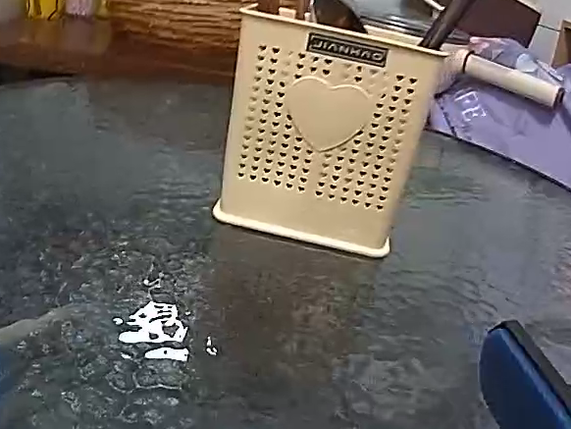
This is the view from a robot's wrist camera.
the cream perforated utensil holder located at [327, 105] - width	0.131 m
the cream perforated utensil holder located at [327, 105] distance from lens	0.401 m
